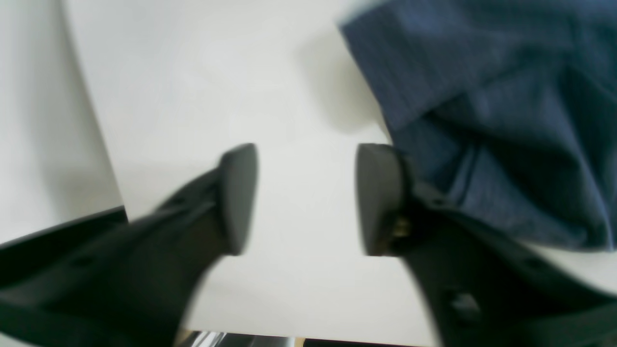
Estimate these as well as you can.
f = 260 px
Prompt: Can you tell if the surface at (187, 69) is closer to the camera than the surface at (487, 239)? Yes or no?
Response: no

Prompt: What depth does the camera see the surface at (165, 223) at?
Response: approx. 2.8 in

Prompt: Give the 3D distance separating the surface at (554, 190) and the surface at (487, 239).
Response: approx. 6.5 in

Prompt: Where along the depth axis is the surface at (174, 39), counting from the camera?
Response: approx. 9.8 in

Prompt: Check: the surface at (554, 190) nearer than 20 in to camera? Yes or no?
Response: yes

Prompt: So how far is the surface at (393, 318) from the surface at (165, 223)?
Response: approx. 8.8 in

